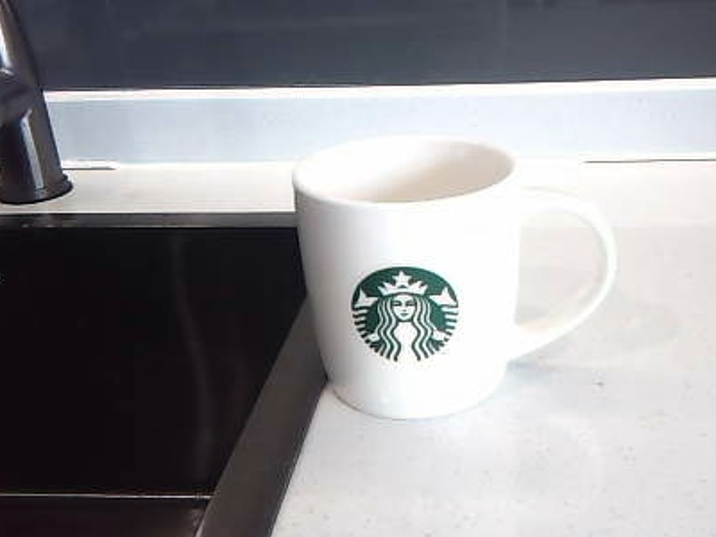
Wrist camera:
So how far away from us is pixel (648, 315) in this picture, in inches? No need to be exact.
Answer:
15 inches
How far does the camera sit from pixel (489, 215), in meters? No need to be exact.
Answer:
0.28 meters
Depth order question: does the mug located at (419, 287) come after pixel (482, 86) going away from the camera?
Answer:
nope
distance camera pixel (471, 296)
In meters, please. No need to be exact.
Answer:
0.29 meters
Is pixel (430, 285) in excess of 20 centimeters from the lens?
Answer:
yep
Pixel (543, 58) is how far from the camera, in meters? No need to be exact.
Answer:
0.58 meters
